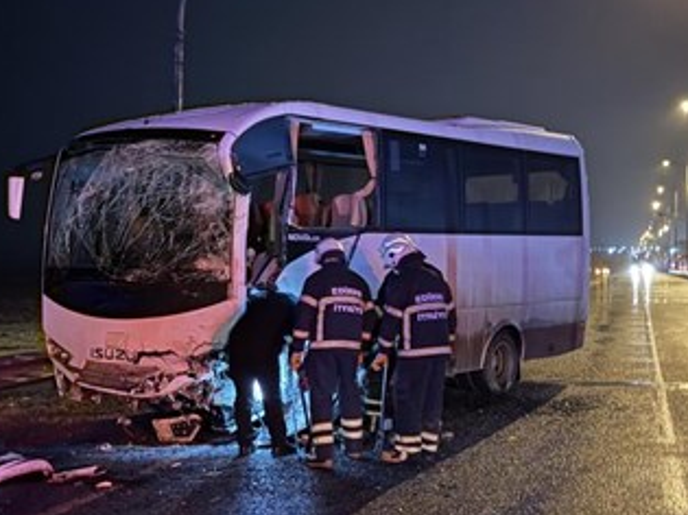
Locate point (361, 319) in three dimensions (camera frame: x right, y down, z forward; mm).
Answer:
(139, 504, 8298)

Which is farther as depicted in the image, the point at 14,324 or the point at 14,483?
the point at 14,324

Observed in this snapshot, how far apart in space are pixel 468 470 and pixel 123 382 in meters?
2.99

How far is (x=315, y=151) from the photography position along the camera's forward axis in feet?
31.4

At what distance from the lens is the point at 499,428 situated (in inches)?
392

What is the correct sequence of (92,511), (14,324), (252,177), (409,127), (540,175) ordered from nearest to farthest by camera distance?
(92,511) → (252,177) → (409,127) → (540,175) → (14,324)

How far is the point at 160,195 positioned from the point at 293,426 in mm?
2383

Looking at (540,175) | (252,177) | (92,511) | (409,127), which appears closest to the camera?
(92,511)

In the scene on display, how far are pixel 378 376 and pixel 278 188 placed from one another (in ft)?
6.50

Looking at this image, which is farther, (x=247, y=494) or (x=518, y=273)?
(x=518, y=273)

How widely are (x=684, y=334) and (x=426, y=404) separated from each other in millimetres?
14227

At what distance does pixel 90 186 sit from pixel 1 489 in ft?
10.2

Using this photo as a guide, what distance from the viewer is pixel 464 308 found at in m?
11.1

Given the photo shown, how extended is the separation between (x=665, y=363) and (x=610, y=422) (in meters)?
5.99

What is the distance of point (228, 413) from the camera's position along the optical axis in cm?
905

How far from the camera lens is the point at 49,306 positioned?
30.4 ft

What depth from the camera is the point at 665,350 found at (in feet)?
59.0

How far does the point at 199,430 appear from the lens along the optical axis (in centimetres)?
962

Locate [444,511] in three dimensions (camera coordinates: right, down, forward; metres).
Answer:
(0.65, 1.66, 6.70)

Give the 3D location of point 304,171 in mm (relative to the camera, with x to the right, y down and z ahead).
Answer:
(-364, -794, 9404)

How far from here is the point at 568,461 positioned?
8.31m

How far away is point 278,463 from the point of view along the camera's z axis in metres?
8.34

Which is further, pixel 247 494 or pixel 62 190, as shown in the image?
pixel 62 190
